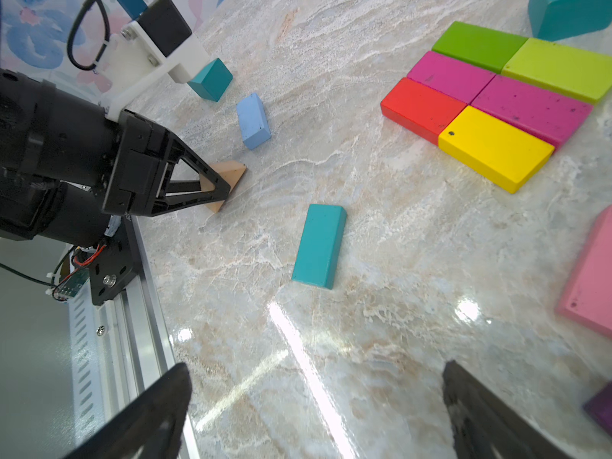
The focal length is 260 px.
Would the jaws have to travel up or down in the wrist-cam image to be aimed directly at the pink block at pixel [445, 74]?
up
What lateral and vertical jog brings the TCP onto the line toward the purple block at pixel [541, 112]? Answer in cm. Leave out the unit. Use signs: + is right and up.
(14.2, 7.7)
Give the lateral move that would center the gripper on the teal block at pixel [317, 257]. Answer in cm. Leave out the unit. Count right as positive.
-0.4
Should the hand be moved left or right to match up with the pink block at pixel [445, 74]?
right
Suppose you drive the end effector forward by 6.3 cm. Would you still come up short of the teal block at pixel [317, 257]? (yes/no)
Yes.
